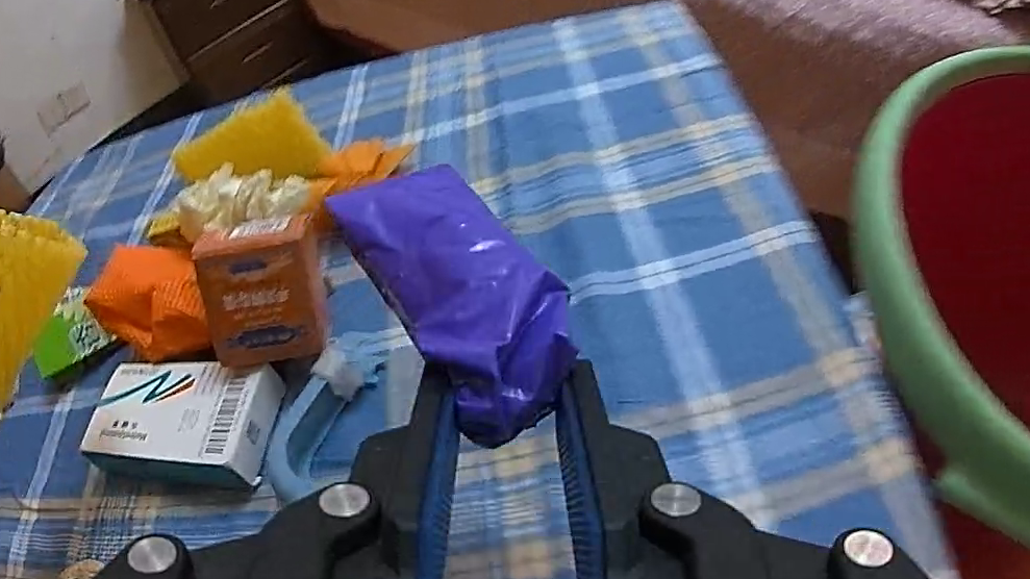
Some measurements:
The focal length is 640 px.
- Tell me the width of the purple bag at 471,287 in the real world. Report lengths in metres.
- About 0.030 m.
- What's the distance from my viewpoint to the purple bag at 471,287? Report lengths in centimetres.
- About 12.6 cm.
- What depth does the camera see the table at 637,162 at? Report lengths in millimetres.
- About 304 mm.
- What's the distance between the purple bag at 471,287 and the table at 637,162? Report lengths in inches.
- About 7.7 in.
